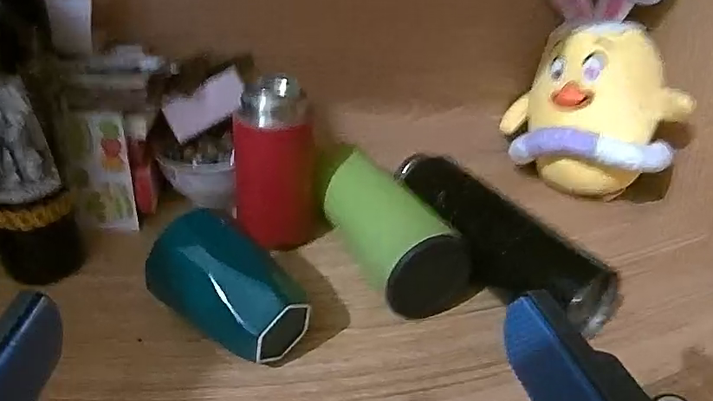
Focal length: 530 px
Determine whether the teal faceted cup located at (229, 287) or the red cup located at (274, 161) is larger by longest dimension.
red cup
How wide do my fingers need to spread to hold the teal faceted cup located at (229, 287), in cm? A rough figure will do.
6
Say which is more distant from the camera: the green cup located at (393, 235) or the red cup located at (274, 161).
red cup
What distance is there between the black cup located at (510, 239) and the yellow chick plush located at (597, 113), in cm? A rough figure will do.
20
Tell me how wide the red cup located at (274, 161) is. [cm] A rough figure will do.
6
